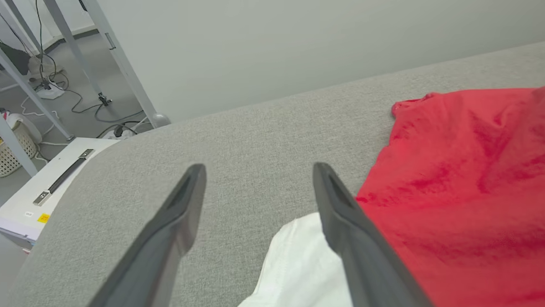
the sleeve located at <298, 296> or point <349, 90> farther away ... point <349, 90>
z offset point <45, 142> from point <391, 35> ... 45.0cm
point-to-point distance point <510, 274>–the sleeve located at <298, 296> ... 13.4cm
